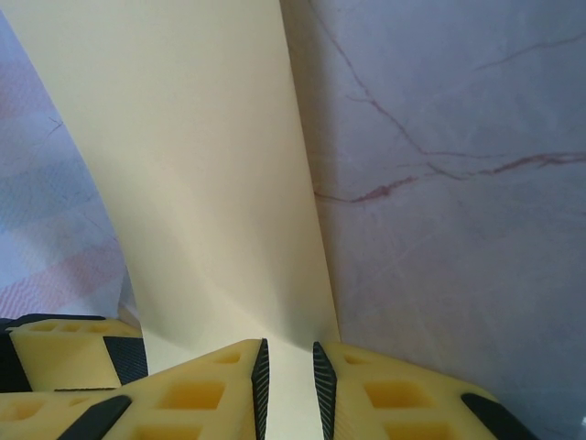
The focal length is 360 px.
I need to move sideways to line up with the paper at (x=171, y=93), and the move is 2.9 cm left.
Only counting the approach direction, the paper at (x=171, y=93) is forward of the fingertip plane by 2.0 cm.
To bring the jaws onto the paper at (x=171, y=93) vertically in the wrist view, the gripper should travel 6.2 cm up.
